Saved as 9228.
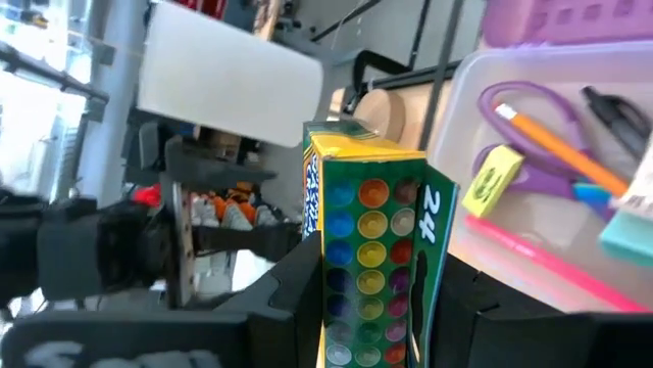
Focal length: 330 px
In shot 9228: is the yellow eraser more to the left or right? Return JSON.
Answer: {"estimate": "right"}
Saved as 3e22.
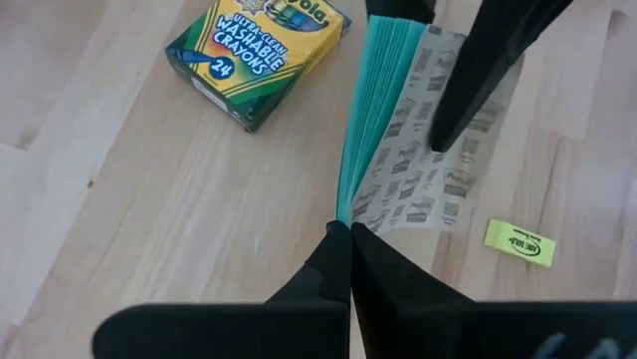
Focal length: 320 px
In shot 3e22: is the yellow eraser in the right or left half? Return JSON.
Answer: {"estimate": "right"}
